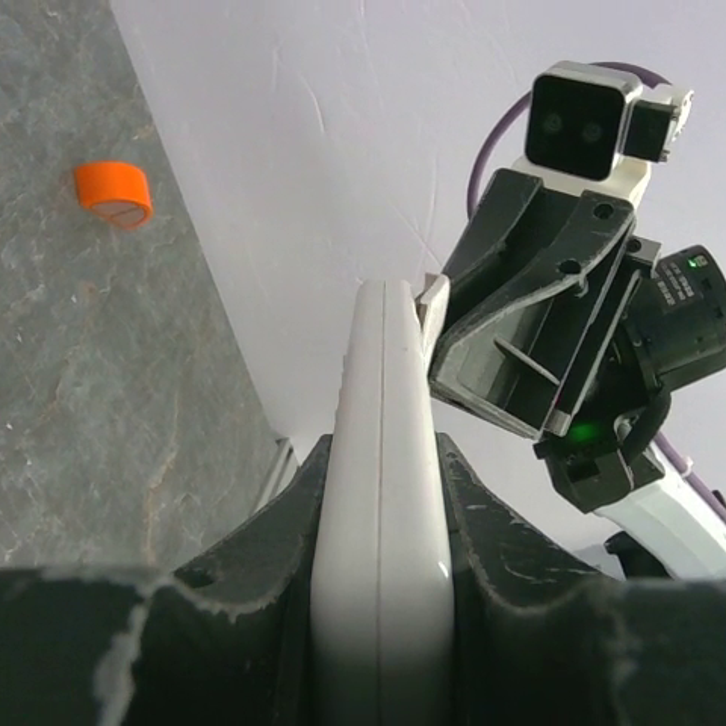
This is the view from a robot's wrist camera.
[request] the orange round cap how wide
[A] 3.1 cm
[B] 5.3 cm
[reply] B
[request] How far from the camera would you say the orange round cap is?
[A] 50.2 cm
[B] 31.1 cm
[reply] A
